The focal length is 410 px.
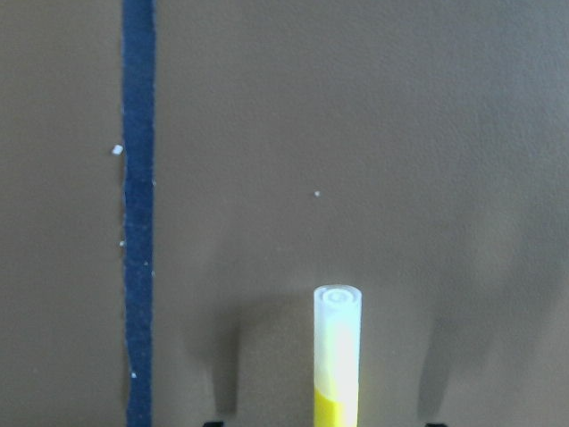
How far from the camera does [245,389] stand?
0.155 m

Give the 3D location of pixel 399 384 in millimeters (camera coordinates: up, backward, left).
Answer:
(-63, -152, -43)

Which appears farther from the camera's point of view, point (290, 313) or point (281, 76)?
point (290, 313)

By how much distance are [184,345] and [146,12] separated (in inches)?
4.33

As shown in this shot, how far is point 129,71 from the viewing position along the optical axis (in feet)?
0.405

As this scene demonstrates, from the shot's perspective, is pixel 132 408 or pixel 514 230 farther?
pixel 132 408

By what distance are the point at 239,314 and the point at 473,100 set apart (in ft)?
0.338

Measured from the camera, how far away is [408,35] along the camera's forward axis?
0.119 metres

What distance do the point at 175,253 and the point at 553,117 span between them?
0.416 feet

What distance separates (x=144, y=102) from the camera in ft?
0.413

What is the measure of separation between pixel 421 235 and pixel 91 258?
0.111 m

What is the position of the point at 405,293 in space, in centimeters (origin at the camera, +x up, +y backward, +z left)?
(-2.7, -14.2, -4.1)

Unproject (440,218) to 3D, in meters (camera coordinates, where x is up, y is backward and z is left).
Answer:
(-0.002, -0.134, -0.051)

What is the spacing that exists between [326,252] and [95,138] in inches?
3.25

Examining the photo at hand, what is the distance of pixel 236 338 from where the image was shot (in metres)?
0.148

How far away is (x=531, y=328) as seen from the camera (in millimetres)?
145

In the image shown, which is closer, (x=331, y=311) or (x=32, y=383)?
(x=331, y=311)

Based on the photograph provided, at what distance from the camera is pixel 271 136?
128 mm

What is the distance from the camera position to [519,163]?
12.9 cm

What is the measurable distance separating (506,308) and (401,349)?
0.039 m

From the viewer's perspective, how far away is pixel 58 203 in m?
0.136
